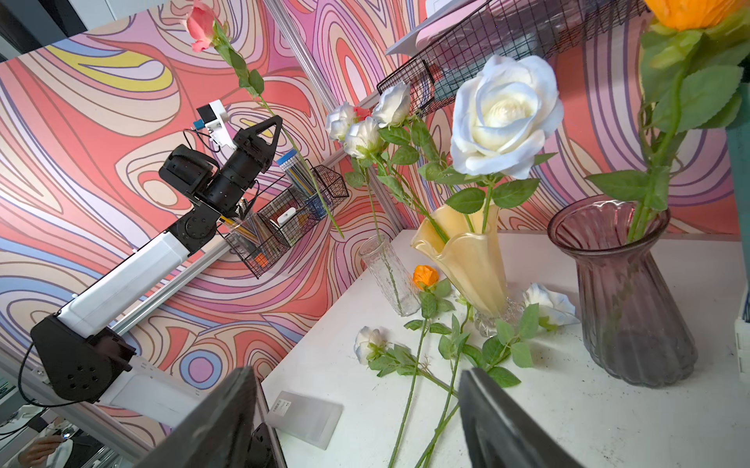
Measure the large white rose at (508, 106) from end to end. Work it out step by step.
Actual size ≈ 8.1 cm
Endpoints: (503, 173), (512, 58)
Apparent size = √((512 − 503)² + (173 − 58)²) = 115 px
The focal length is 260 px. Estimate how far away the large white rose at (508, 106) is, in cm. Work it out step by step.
Depth = focal length × actual size ÷ apparent size = 260 × 8.1 ÷ 115 = 18.3 cm
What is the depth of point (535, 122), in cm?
18.6
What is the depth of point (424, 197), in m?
0.921
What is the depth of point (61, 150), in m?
0.593
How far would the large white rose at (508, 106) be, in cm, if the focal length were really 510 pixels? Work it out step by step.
Depth = focal length × actual size ÷ apparent size = 510 × 8.1 ÷ 115 = 35.9 cm
